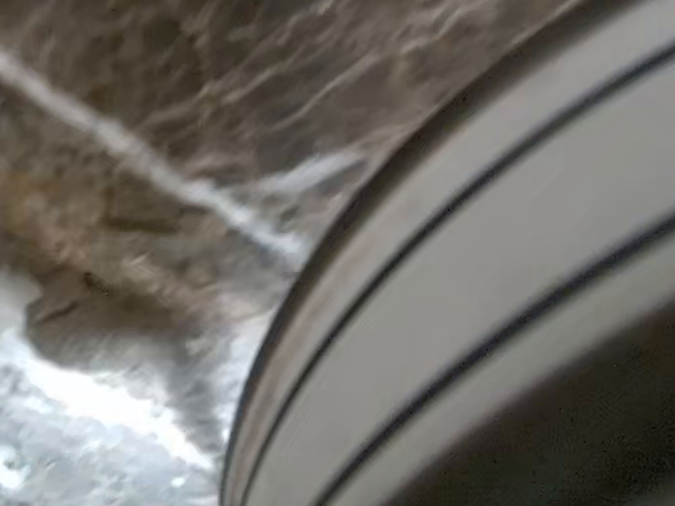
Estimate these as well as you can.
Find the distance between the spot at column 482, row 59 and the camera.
12.7 centimeters
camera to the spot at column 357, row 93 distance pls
12.1 centimeters
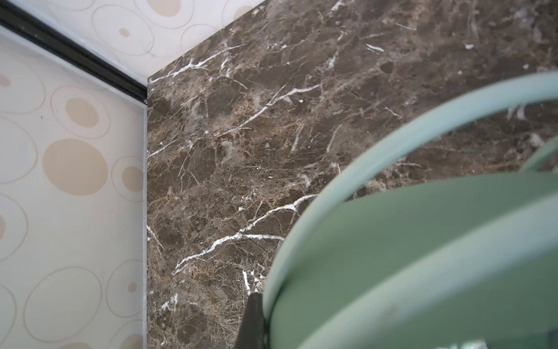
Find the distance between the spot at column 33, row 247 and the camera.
32.3 centimeters
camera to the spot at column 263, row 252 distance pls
32.6 centimeters
